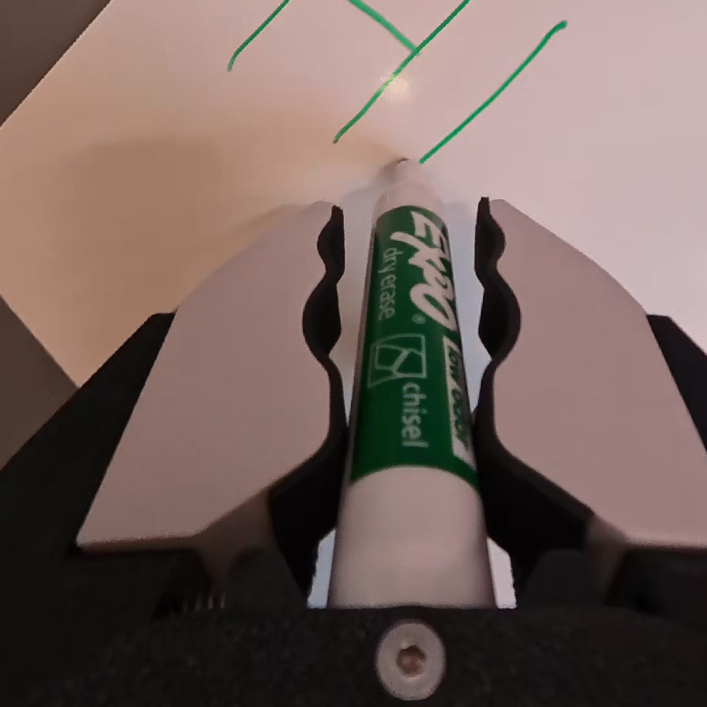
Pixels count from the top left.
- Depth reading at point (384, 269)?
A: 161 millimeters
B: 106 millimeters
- B: 106 millimeters
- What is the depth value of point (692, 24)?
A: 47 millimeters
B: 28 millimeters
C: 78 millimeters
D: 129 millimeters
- D: 129 millimeters
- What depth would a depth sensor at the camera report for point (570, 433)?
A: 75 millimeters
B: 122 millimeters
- A: 75 millimeters
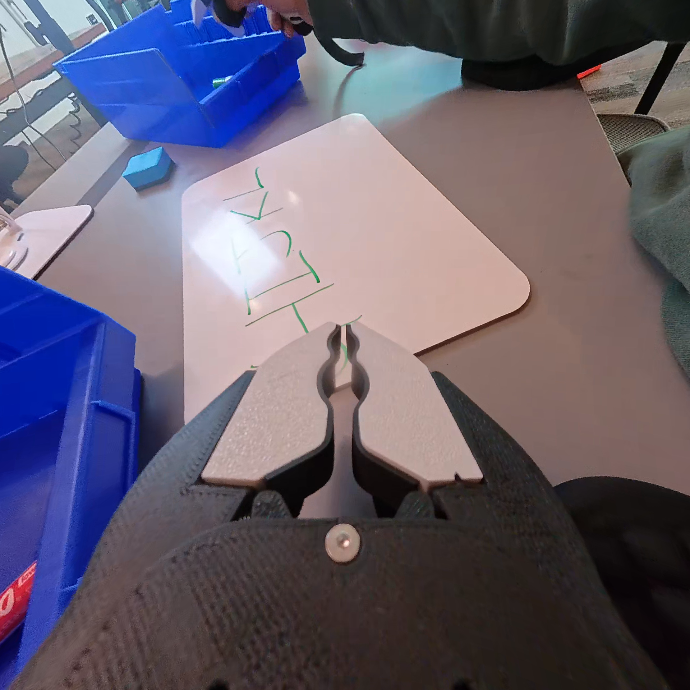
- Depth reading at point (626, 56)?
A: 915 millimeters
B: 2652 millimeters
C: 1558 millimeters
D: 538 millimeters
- C: 1558 millimeters
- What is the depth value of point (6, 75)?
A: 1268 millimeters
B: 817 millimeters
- A: 1268 millimeters
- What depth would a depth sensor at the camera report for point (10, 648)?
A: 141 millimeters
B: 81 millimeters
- A: 141 millimeters
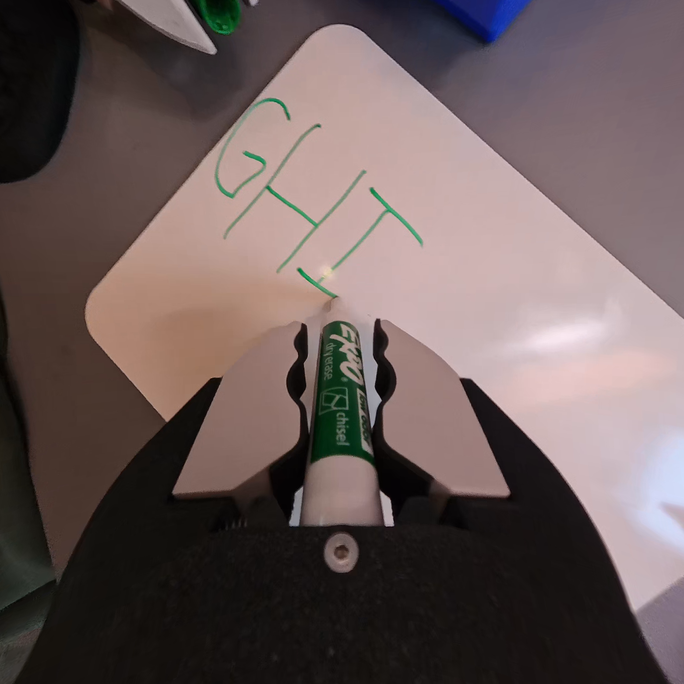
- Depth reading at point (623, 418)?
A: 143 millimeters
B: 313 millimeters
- A: 143 millimeters
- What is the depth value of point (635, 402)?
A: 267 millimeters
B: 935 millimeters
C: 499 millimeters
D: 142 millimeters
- D: 142 millimeters
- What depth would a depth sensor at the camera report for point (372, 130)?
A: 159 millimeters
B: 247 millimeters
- A: 159 millimeters
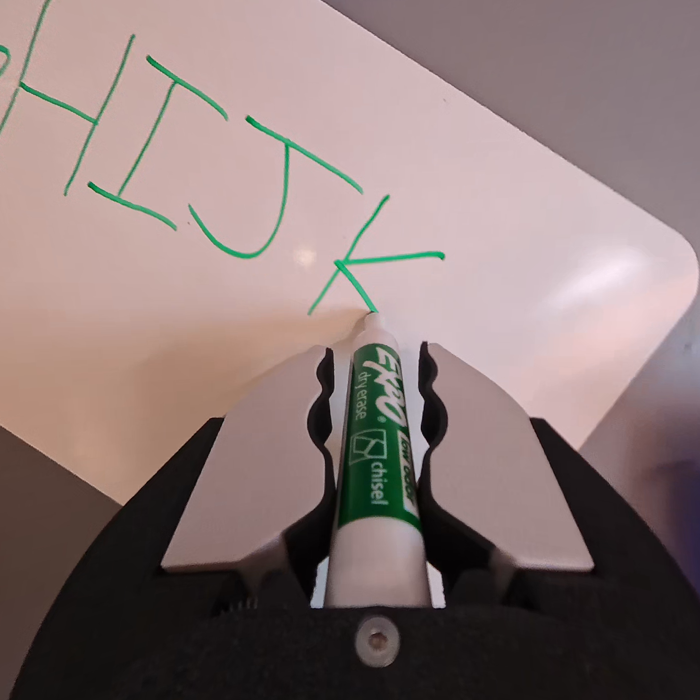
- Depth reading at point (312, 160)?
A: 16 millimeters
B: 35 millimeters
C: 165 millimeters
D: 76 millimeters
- C: 165 millimeters
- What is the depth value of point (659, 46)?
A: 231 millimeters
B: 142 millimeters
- B: 142 millimeters
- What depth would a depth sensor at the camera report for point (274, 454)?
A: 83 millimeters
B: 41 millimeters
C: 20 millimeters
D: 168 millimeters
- A: 83 millimeters
